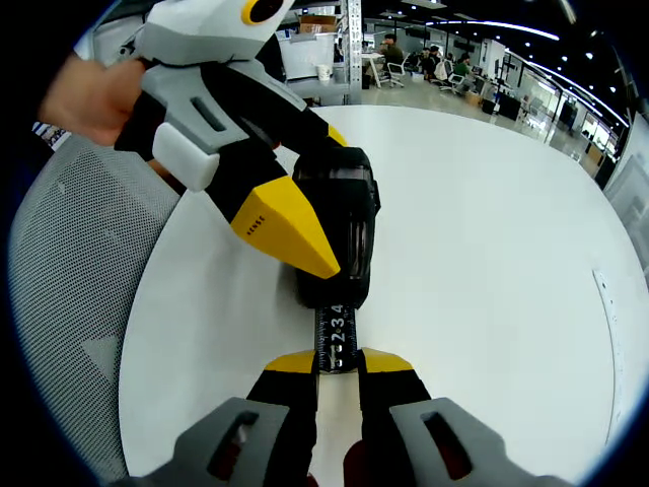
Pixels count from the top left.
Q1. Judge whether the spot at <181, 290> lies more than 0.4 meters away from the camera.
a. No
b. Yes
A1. a.

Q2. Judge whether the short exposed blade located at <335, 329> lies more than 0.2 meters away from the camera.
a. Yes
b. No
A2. b.

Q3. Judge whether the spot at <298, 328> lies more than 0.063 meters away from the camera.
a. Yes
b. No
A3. a.

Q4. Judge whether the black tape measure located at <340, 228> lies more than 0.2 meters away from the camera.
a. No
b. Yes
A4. a.

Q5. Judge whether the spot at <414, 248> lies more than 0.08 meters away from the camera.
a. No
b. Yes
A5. b.

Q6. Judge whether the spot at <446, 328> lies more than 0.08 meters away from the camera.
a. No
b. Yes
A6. b.

